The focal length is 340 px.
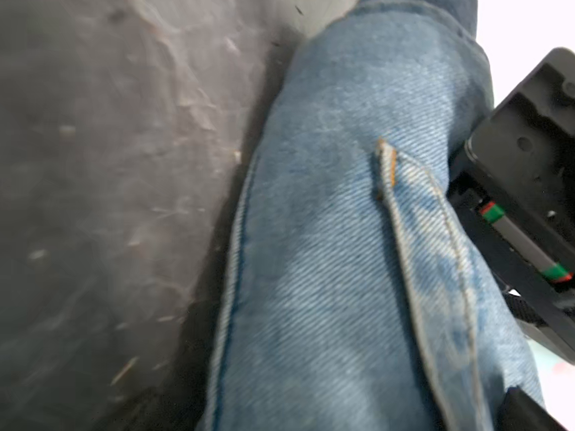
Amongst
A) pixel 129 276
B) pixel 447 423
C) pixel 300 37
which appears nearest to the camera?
pixel 447 423

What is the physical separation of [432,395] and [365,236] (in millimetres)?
35

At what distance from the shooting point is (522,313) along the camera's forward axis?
4.66 inches

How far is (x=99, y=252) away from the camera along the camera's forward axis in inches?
3.07

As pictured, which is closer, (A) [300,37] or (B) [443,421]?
(B) [443,421]

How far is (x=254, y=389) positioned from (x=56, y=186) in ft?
0.173

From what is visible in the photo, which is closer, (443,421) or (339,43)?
(443,421)

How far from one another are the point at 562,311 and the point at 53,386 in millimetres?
138

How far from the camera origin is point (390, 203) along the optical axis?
7.9 centimetres

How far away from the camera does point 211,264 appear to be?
0.112m

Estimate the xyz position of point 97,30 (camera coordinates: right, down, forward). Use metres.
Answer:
(-0.035, -0.033, 0.071)

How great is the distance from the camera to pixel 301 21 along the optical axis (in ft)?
0.444

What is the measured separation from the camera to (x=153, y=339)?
0.095m

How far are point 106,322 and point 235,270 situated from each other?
0.100ft

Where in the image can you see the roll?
(346, 302)

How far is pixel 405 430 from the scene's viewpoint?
66 mm

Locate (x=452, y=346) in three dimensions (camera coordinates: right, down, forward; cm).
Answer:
(3.7, 2.7, 7.0)

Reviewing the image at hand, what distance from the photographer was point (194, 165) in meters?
0.098
